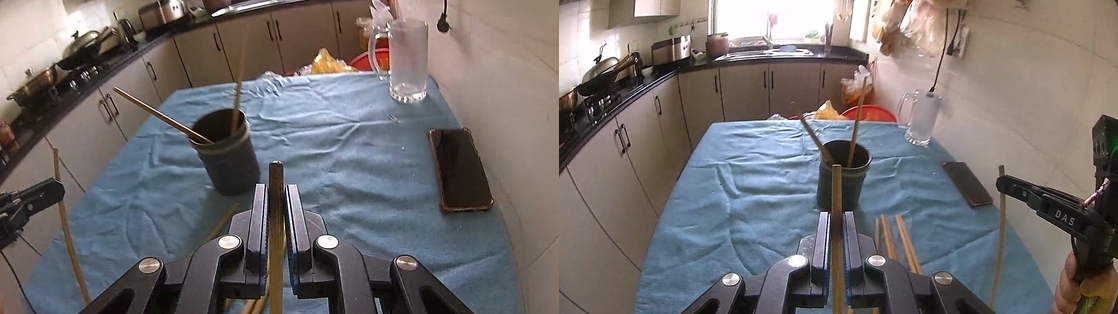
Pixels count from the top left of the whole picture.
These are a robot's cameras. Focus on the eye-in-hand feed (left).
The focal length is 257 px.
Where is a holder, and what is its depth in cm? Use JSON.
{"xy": [226, 158], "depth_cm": 31.6}
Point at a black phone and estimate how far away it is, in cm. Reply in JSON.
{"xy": [460, 168], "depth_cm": 28.1}
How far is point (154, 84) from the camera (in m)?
1.459
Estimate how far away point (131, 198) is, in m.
0.387
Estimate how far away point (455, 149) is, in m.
0.311
